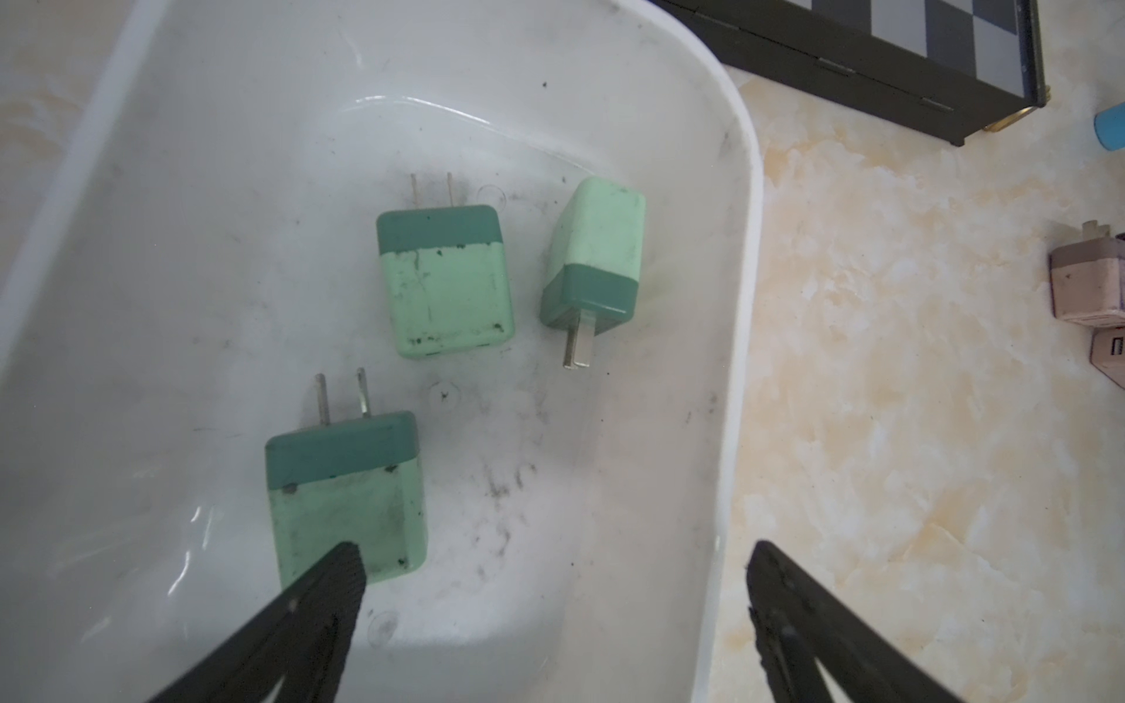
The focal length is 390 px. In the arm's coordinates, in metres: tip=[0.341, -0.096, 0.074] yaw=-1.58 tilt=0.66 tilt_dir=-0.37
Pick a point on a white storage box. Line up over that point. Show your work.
White storage box: at (746, 243)
Going straight down, the gripper lands at: (518, 506)
Offset right in the image ~ 0.057 m
Offset up in the image ~ 0.081 m
Image right, in the arm's axes = (cos(yaw), sin(yaw)) = (cos(-1.58), sin(-1.58)) = (-0.009, -1.000)
Image up, in the arm's axes = (-sin(yaw), cos(yaw)) = (1.000, -0.009)
Move = offset right * image right + offset up * image up = 0.057 * (-0.009, -1.000) + 0.081 * (1.000, -0.009) = (0.080, -0.058) m
Target = tip + move = (0.341, -0.096) + (0.080, -0.058) = (0.421, -0.154) m
Length of the move = sqrt(0.080**2 + (-0.058)**2) = 0.099 m
Lined up before the move (within 0.02 m)? 0.099 >= 0.02, so no
